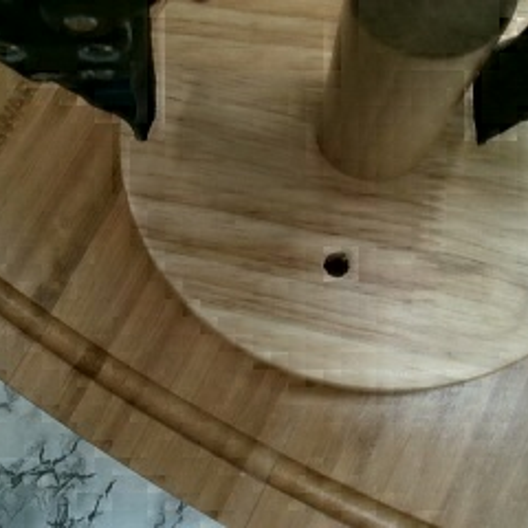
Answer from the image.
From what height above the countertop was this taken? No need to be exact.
0.22 metres
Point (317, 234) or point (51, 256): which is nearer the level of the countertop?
point (51, 256)
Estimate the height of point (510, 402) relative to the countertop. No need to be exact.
0.02 metres
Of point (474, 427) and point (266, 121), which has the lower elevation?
point (474, 427)
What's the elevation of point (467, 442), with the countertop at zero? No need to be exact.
0.02 metres
